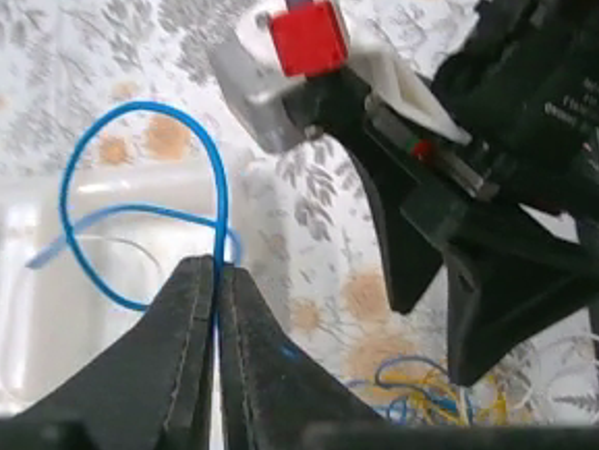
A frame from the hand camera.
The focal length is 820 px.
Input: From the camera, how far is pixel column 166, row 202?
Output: It's roughly 48.8 cm from the lens.
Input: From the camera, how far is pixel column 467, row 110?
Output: It's roughly 28.0 cm from the lens.
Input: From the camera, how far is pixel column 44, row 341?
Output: It's roughly 42.6 cm from the lens.
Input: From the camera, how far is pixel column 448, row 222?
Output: It's roughly 26.2 cm from the lens.
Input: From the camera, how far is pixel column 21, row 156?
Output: It's roughly 54.9 cm from the lens.
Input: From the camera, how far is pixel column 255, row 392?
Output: It's roughly 8.6 cm from the lens.
